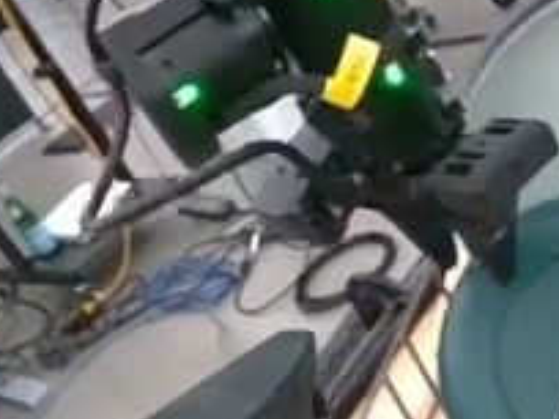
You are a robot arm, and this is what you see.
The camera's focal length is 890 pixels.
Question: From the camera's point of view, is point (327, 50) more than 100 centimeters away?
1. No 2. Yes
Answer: 1

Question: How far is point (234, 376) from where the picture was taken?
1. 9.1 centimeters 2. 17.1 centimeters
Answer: 1

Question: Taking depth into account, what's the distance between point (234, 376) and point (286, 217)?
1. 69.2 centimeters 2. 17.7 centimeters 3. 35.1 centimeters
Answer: 3

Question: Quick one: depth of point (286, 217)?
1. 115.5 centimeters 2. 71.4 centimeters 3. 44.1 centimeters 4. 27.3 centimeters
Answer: 3

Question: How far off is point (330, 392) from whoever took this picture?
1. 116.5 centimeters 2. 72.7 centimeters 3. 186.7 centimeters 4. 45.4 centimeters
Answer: 2

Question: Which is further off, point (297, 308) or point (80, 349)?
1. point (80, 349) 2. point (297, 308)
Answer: 1

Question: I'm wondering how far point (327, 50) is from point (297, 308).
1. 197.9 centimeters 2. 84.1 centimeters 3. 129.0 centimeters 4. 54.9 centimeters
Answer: 1

